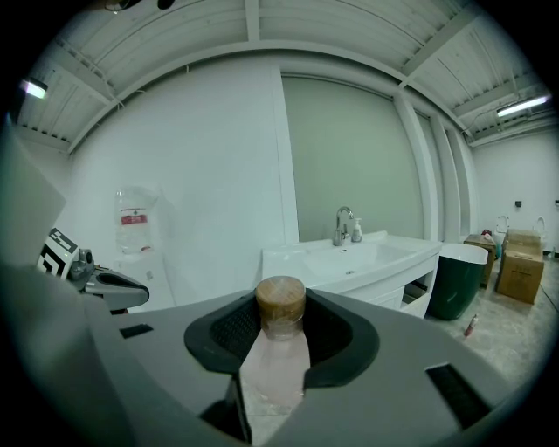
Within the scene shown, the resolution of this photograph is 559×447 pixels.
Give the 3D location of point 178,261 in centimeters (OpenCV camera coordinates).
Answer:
(-77.8, 28.9, 83.7)

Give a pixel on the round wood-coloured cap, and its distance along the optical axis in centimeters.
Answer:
[280, 303], 8.0 centimeters

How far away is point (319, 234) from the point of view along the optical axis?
1.022m

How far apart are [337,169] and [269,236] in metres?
0.790

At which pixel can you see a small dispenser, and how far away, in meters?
(356,230), 0.849 meters

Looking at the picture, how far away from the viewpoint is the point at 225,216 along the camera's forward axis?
84.2 centimetres

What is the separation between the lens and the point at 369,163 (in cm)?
104.7

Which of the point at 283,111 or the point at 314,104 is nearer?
the point at 283,111

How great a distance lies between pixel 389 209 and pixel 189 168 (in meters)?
1.760

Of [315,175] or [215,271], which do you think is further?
[315,175]

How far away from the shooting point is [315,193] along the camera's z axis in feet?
3.319

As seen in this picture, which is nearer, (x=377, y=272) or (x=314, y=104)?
(x=377, y=272)

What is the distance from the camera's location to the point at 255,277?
0.883 m

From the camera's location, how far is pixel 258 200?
33.48 inches

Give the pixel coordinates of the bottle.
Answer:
(276, 358)

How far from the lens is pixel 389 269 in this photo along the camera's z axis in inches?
16.02

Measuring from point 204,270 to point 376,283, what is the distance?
102.5 cm

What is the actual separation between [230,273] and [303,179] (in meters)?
0.895

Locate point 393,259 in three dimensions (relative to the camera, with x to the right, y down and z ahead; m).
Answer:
(0.698, 0.225, 0.658)

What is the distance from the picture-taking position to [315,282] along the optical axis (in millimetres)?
383
